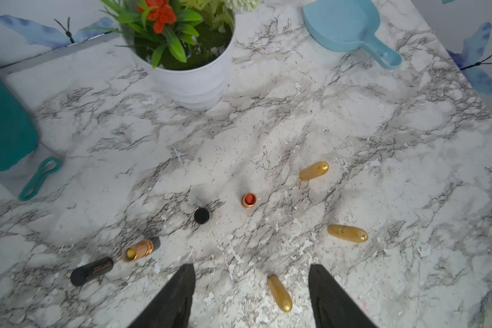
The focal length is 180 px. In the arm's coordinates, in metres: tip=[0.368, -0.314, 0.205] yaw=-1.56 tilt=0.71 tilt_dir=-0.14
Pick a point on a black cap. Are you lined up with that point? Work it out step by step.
Black cap: at (202, 214)
Spot straight below the gripper: (234, 234)
Error right in the image ≈ -0.043 m
Error up in the image ≈ 0.026 m
Image right, in the arm's axes = (cos(yaw), sin(yaw)) = (cos(-1.56), sin(-1.56)) = (0.011, -1.000)
Image up, in the arm's axes = (-sin(yaw), cos(yaw)) = (1.000, 0.011)
Move = error right · image right + error up · image up = -0.043 · (0.011, -1.000) + 0.026 · (1.000, 0.011) = (0.026, 0.043) m
Target = tip + move = (0.368, -0.314) + (0.026, 0.043) = (0.394, -0.271) m
Distance to move = √(0.026² + 0.043²) = 0.050 m
Lined up (within 0.02 m)? 0.050 ≥ 0.02, so no
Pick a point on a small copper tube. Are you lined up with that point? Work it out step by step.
Small copper tube: at (248, 198)
Spot straight below the gripper: (234, 234)
Error right in the image ≈ 0.018 m
Error up in the image ≈ 0.047 m
Image right, in the arm's axes = (cos(yaw), sin(yaw)) = (cos(-1.56), sin(-1.56)) = (0.011, -1.000)
Image up, in the arm's axes = (-sin(yaw), cos(yaw)) = (1.000, 0.011)
Move = error right · image right + error up · image up = 0.018 · (0.011, -1.000) + 0.047 · (1.000, 0.011) = (0.047, -0.017) m
Target = tip + move = (0.368, -0.314) + (0.047, -0.017) = (0.415, -0.331) m
Distance to move = √(0.047² + (-0.017)²) = 0.050 m
Lined up (within 0.02 m)? 0.050 ≥ 0.02, so no
